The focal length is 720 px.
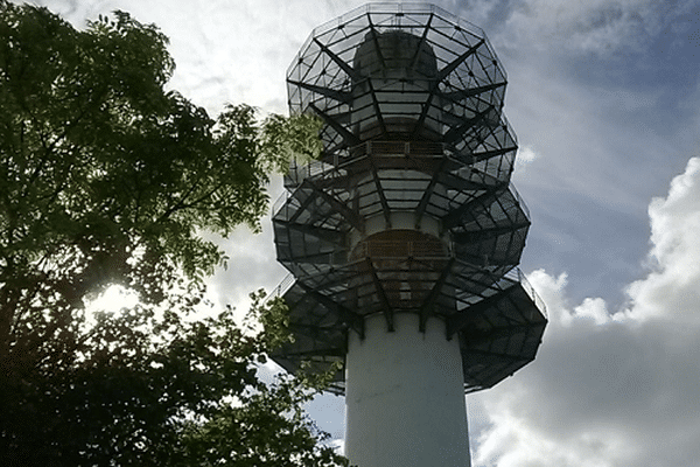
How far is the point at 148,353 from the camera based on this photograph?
1172 centimetres

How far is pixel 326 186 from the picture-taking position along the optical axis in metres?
34.1

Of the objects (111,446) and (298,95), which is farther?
(298,95)

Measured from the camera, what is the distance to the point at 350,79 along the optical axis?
120 feet

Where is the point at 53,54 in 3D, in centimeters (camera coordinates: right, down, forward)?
(-486, -293, 1175)

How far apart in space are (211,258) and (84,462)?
491cm

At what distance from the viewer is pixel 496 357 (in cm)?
3588

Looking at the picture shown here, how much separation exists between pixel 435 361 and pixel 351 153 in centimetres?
1081

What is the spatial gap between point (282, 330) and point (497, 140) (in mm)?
26387

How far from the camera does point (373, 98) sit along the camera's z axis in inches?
1407

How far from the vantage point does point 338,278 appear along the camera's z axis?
31906 mm

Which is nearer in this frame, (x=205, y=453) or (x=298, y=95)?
(x=205, y=453)

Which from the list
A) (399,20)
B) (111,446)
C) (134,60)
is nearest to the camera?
(111,446)

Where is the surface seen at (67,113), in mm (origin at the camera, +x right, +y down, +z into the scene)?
(-4581, -1936, 11625)

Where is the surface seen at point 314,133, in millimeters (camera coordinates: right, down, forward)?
(-778, -2181, 15695)

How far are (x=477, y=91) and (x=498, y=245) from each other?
800cm

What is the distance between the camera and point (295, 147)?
601 inches

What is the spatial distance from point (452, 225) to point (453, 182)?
2.27m

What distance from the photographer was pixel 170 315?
1270 centimetres

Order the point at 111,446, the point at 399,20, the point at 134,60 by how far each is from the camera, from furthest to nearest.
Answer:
the point at 399,20 → the point at 134,60 → the point at 111,446

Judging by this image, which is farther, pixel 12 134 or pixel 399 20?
pixel 399 20

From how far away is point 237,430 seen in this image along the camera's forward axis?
13.0m

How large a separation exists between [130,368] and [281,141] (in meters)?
5.94
